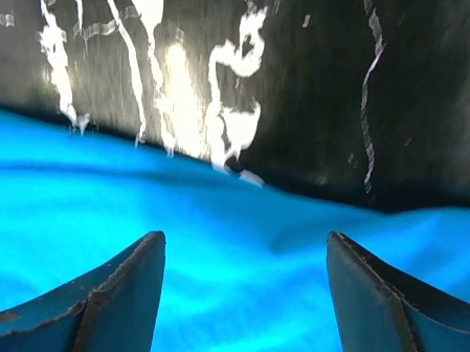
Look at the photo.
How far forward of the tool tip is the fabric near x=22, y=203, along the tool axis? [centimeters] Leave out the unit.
4.0
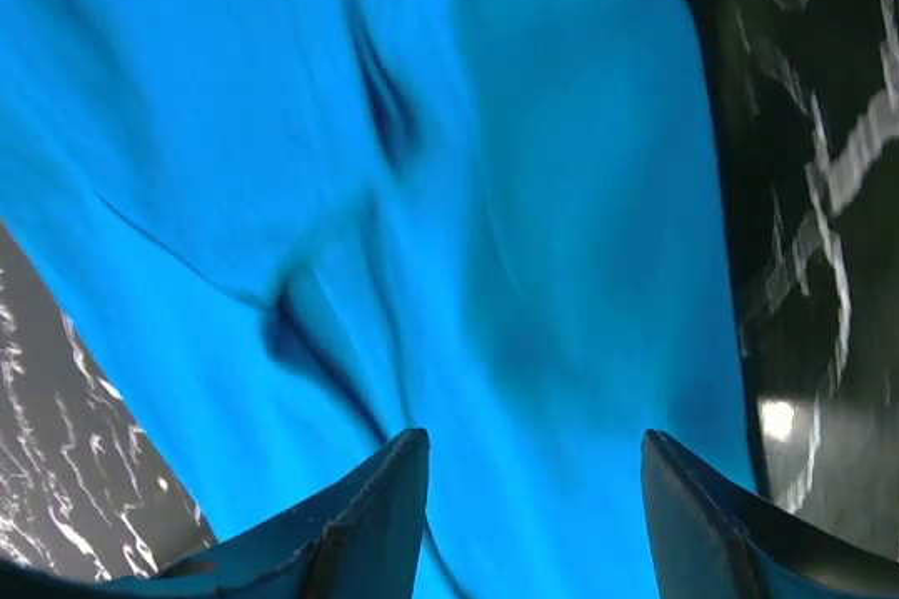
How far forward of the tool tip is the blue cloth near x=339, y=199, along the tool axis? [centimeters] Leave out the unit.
5.2
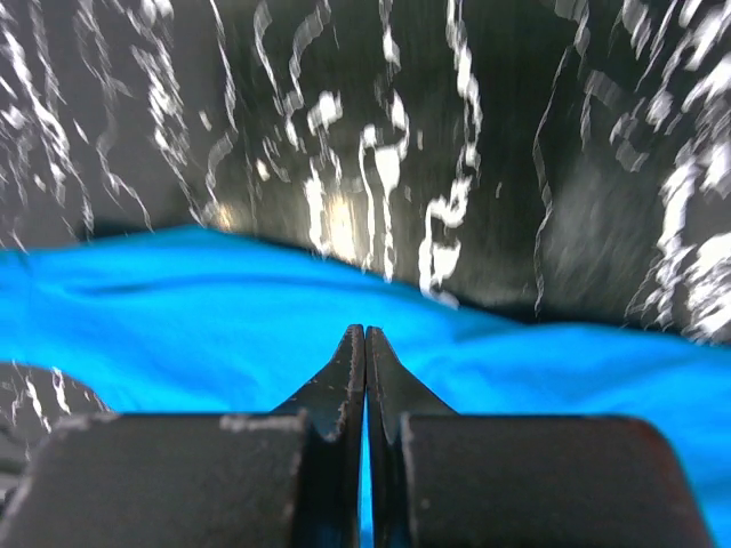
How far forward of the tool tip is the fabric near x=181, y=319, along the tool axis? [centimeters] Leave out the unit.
8.8
